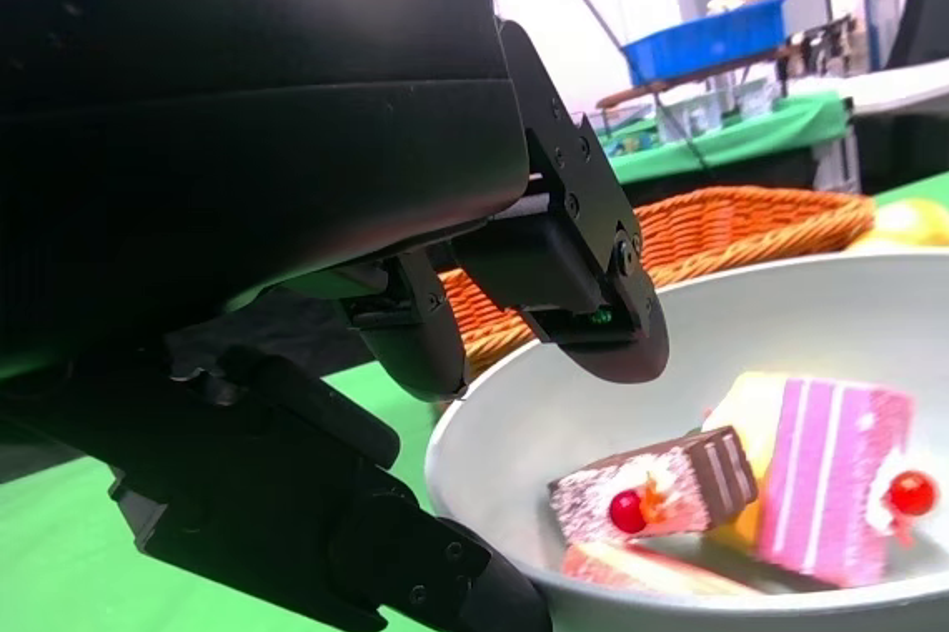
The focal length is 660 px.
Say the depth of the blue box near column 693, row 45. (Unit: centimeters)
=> The camera is 104.6 centimeters from the blue box near column 693, row 45.
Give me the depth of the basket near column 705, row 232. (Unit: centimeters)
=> I'd say 50.6 centimeters.
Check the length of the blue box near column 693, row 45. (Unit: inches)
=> Roughly 9.9 inches at its longest.
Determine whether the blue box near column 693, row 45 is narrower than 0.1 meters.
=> Yes
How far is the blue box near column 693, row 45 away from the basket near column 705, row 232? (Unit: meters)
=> About 0.697 meters apart.
